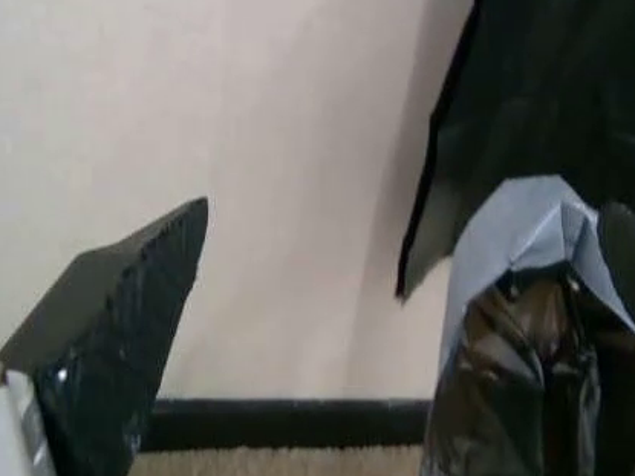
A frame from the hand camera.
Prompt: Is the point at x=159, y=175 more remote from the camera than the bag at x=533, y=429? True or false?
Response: true

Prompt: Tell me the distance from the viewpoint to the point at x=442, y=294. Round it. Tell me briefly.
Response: Roughly 19 in.

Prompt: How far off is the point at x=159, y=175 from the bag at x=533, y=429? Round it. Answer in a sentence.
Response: I get 11 in.

